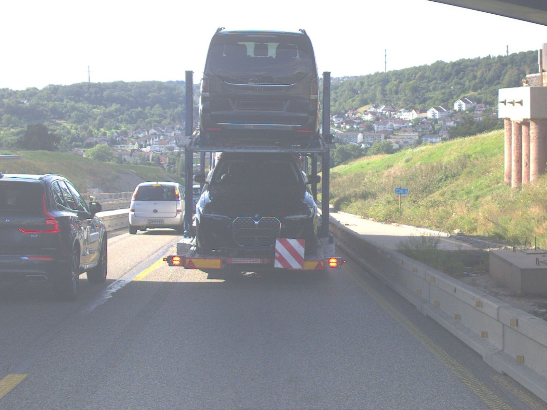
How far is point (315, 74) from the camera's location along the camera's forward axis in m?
17.3

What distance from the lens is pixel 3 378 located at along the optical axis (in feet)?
29.6

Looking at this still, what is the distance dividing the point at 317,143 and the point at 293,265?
211 centimetres

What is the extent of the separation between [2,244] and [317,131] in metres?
5.61

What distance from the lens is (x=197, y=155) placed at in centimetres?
2026

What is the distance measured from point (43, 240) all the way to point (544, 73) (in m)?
38.0

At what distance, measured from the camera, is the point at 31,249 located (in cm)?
1355

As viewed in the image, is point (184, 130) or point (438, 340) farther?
point (184, 130)

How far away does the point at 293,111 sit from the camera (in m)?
17.4

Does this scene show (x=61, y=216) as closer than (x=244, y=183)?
Yes

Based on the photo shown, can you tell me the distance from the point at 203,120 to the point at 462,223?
807 inches

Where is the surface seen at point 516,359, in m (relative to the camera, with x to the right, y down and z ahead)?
(1.93, 1.22, 9.31)

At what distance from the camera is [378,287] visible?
1703 cm

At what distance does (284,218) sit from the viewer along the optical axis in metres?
16.6

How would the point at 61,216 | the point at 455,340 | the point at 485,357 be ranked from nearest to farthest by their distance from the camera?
the point at 485,357
the point at 455,340
the point at 61,216

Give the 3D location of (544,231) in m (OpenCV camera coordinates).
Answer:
(6.84, 0.66, 29.60)

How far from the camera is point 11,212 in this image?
44.1 ft

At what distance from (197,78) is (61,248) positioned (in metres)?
7.07

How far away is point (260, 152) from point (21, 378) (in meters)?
8.99

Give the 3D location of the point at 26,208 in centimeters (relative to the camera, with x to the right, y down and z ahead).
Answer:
(-287, 4, 1361)

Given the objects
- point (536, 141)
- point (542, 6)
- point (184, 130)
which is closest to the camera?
point (184, 130)

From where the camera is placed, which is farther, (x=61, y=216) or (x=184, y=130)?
(x=184, y=130)

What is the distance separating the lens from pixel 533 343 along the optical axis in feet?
28.9
